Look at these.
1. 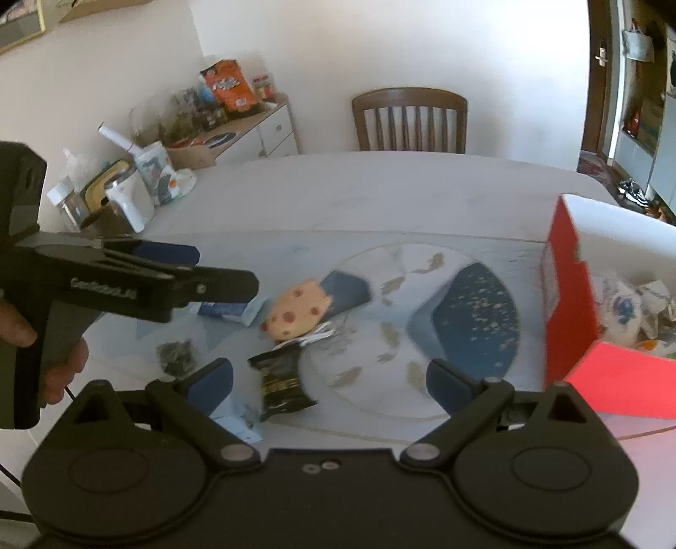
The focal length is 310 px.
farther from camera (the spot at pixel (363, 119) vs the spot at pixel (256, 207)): the spot at pixel (363, 119)
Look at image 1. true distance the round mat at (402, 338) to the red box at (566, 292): 18.1cm
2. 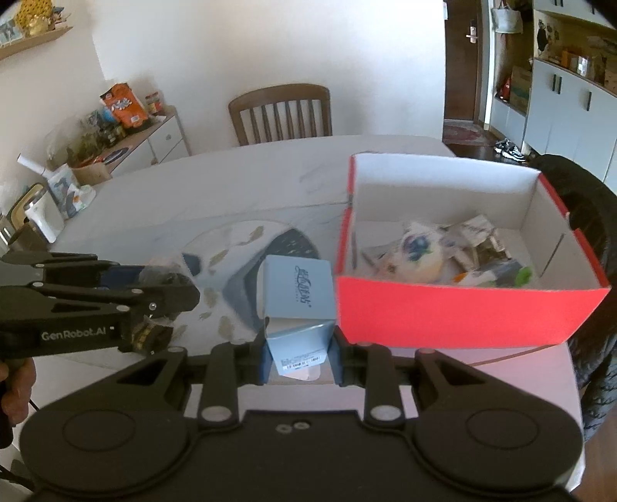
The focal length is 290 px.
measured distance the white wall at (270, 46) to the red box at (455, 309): 126.0cm
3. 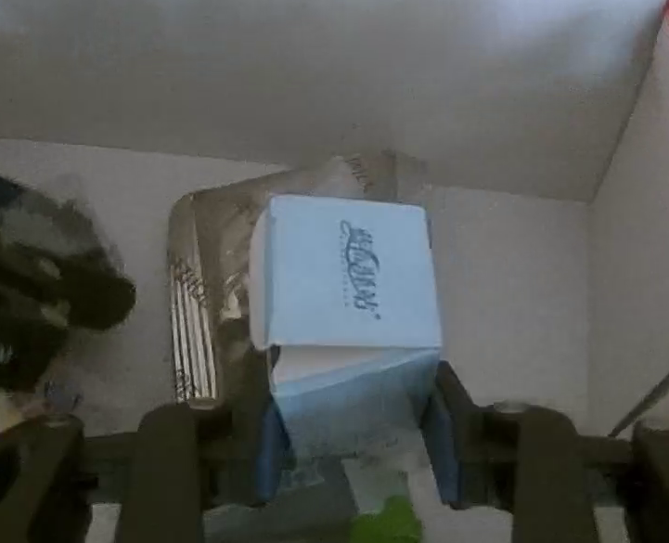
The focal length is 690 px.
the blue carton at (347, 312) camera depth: 10.8cm
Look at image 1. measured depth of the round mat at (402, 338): 32.6cm
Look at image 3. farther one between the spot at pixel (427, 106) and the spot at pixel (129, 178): the spot at pixel (129, 178)
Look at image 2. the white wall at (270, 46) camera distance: 97.2cm
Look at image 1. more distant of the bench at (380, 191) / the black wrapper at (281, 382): the bench
